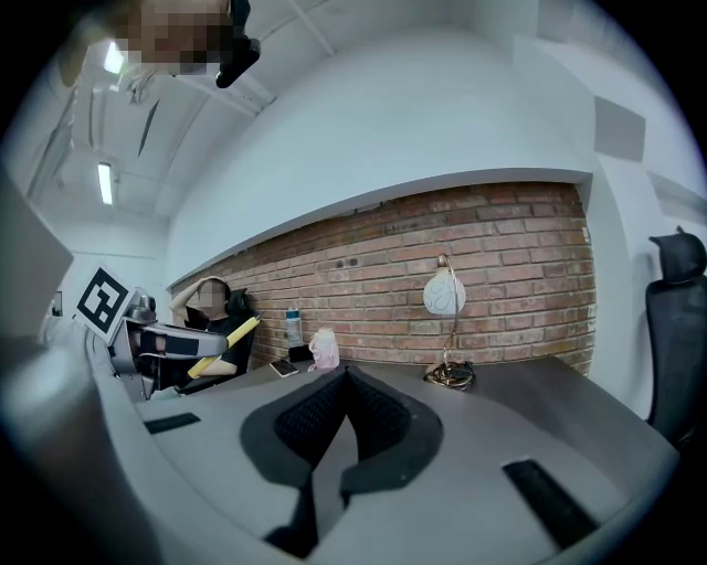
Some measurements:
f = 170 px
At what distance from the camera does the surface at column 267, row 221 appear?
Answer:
78.0 cm
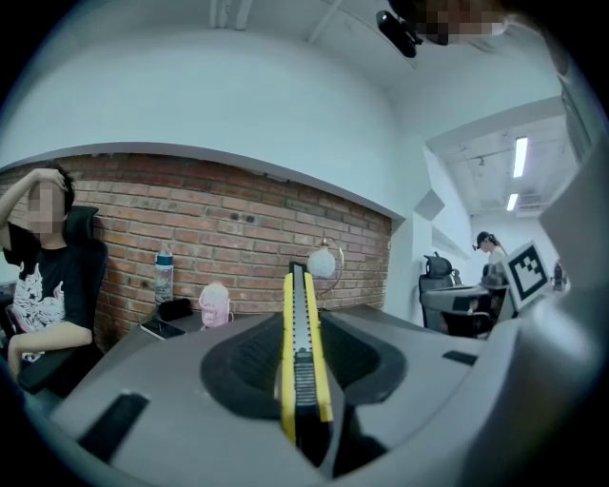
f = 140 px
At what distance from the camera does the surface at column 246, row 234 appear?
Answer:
61.9 cm
